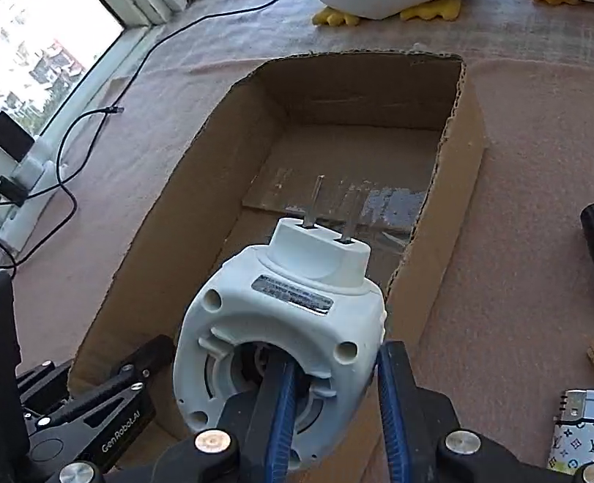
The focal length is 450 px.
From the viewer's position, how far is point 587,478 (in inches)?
2.26

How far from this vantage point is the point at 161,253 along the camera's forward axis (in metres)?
0.284

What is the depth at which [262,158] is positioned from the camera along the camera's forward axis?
1.098 feet

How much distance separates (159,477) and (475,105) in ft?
0.751

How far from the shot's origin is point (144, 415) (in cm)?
21.0

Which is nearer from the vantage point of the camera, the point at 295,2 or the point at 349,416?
the point at 349,416

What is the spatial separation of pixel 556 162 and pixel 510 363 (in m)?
0.121

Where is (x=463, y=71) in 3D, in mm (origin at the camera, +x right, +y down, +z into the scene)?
(83, -87, 207)

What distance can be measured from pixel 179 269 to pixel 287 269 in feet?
0.632

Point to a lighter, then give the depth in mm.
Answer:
[576,433], 153 mm

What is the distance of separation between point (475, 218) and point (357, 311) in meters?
0.156

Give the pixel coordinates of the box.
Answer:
[466,140]

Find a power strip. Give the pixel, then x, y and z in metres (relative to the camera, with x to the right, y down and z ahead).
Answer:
(25, 217), at (-0.348, -0.030, 0.503)

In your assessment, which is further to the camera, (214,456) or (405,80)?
(405,80)

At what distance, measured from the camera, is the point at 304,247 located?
121 millimetres

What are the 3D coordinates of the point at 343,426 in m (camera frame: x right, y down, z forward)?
(0.011, 0.047, 0.108)

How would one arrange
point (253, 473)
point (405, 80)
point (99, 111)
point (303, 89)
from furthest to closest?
point (99, 111) → point (303, 89) → point (405, 80) → point (253, 473)

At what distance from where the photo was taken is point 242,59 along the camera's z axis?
456 millimetres

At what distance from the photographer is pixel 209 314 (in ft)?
0.372

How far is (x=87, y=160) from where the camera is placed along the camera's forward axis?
0.521 meters
